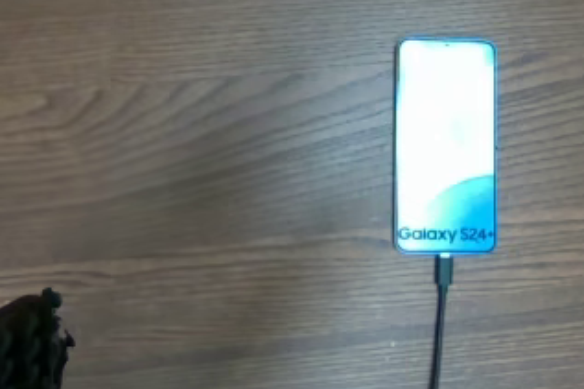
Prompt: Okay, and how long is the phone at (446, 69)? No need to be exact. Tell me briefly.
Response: Roughly 158 mm.

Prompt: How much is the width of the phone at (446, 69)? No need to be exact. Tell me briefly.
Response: Maybe 75 mm.

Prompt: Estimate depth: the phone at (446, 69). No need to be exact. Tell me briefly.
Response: Roughly 449 mm from the viewpoint.

